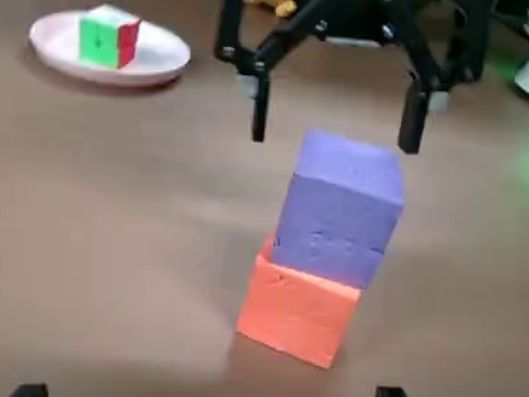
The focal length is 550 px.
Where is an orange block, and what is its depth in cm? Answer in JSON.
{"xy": [296, 312], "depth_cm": 32.5}
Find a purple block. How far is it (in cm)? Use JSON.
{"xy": [344, 198], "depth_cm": 28.6}
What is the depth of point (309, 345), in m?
0.334
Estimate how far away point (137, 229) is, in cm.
41.2
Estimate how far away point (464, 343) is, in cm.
38.6
